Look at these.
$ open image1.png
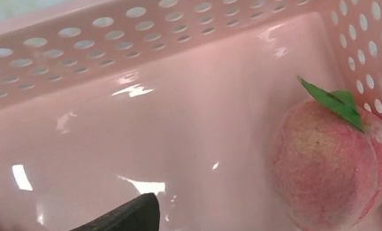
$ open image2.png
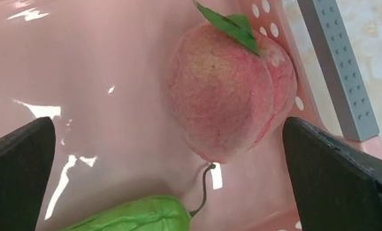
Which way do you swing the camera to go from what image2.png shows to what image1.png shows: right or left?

Left

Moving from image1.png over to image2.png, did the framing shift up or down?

Down

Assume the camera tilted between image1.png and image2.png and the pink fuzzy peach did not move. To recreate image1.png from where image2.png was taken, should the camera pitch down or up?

Up

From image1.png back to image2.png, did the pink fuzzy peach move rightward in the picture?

No

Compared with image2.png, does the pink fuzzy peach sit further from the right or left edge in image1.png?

Left

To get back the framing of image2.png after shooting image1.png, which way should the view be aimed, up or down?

Down

